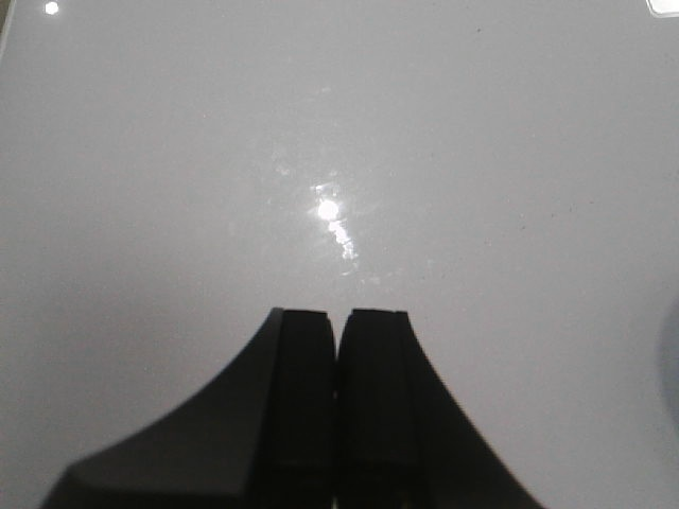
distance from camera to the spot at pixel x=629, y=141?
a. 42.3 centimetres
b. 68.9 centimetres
a. 42.3 centimetres
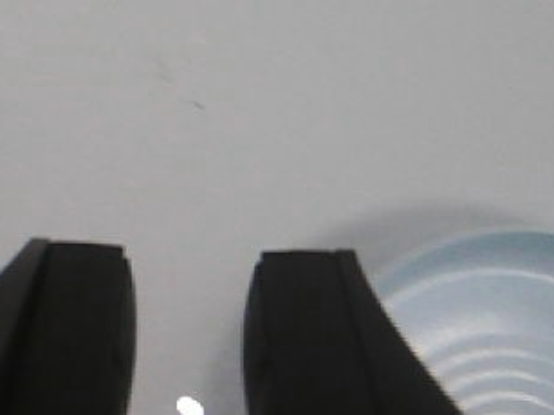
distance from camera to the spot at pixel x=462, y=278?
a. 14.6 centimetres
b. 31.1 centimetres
b. 31.1 centimetres
